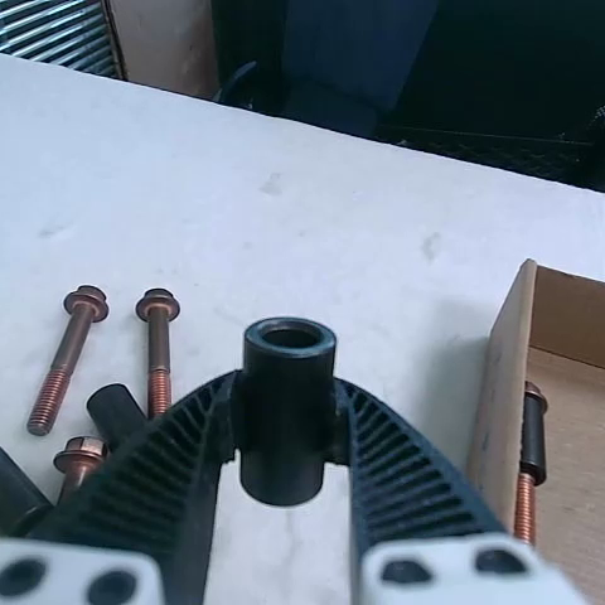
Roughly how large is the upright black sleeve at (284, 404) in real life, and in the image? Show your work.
Physical span ≈ 4.2 cm
Endpoints: (284, 318), (284, 506)
Span in the image = 506 - 318 = 188 px
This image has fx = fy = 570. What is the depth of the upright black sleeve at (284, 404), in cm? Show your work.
Distance = focal length · physical span / span in the image = 570 · 4.2 / 188 = 12.7 cm
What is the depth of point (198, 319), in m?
0.278
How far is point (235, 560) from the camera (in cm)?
19.9
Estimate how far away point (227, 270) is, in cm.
30.7
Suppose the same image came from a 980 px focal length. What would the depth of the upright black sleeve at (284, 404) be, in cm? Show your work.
Distance = focal length · physical span / span in the image = 980 · 4.2 / 188 = 21.9 cm
